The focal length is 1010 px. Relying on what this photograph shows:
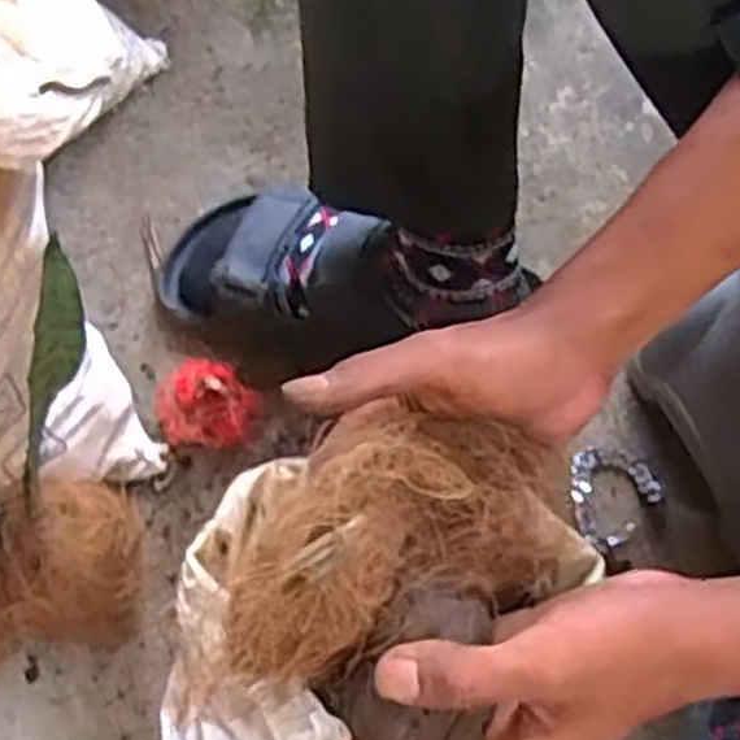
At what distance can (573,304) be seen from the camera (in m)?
0.406

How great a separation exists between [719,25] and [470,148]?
167 mm

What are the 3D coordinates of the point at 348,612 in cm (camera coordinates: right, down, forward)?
(-0.8, 8.7, 38.3)

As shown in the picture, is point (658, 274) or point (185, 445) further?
point (185, 445)

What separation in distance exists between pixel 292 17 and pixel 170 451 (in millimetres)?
349

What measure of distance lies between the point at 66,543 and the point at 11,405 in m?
0.085

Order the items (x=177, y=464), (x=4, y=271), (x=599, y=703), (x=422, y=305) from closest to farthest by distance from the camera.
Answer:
(x=599, y=703) < (x=4, y=271) < (x=422, y=305) < (x=177, y=464)

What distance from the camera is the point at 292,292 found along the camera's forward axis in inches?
26.30

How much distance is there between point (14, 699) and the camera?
653 millimetres

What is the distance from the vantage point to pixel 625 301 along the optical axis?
1.343 ft

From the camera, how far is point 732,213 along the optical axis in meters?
0.402

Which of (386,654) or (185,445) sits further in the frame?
(185,445)

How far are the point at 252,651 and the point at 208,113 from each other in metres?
0.493

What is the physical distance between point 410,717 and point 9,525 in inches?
11.54

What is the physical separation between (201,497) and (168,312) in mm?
127

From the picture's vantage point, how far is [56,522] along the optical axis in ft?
1.923

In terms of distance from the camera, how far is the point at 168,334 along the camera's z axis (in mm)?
697

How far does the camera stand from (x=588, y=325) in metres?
0.409

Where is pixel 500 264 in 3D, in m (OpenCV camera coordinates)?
(0.080, -0.066, 0.615)

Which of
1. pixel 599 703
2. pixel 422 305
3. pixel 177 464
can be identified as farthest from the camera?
pixel 177 464

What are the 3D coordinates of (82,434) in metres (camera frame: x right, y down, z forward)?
(-0.178, 0.038, 0.634)

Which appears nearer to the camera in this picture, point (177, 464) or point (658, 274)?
point (658, 274)

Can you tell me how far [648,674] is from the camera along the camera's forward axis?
37.4 centimetres
